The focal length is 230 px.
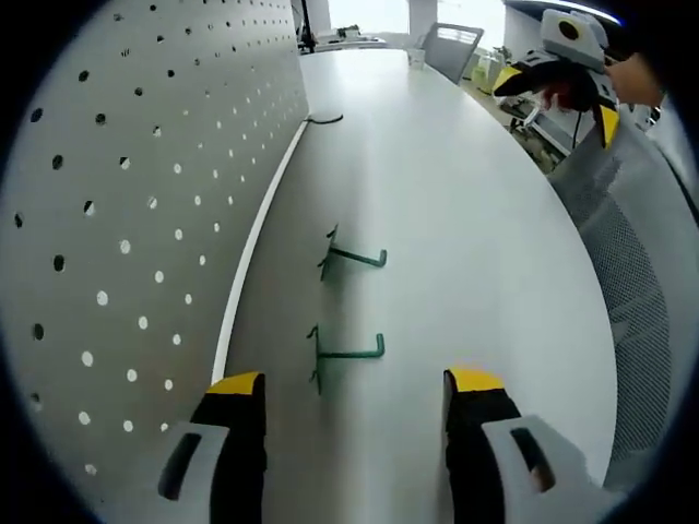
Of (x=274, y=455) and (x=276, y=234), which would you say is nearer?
(x=274, y=455)

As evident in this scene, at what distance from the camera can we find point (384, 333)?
0.141 metres

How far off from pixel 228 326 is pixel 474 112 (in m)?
0.510

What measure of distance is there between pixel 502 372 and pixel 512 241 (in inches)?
4.56

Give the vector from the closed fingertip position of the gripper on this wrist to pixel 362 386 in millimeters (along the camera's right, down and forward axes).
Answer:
(8, 21, 1)

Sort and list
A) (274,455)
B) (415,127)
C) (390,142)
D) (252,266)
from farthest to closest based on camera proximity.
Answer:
(415,127) → (390,142) → (252,266) → (274,455)

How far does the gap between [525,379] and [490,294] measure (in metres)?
0.071

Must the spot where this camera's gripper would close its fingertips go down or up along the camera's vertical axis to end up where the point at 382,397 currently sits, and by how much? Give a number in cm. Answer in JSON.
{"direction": "down", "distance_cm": 2.7}

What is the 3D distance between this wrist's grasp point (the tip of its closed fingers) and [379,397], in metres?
0.033

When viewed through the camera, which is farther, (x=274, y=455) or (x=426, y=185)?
(x=426, y=185)

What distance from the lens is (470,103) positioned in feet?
1.199

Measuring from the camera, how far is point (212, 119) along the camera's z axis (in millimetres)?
107

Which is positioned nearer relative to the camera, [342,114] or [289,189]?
[289,189]

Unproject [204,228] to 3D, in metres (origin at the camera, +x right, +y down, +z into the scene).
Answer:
(-0.091, -0.024, 0.120)

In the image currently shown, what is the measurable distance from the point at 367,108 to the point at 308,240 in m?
0.297

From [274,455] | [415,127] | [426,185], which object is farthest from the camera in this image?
[415,127]

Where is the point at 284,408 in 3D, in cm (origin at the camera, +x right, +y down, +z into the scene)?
(-4.2, 8.7, 11.9)

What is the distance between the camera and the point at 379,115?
0.310 meters

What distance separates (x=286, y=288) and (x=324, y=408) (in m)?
0.087

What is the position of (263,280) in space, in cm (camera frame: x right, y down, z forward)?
(-6.7, 1.0, 16.7)

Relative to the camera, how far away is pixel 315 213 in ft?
0.653

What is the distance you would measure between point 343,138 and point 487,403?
0.310 meters

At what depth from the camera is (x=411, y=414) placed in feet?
0.372

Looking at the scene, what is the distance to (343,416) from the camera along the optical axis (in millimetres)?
116

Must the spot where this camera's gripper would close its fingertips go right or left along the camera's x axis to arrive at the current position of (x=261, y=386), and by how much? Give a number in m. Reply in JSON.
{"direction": "left", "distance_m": 0.041}

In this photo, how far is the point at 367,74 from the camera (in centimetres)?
49.9

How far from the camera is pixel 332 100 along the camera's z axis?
0.365m
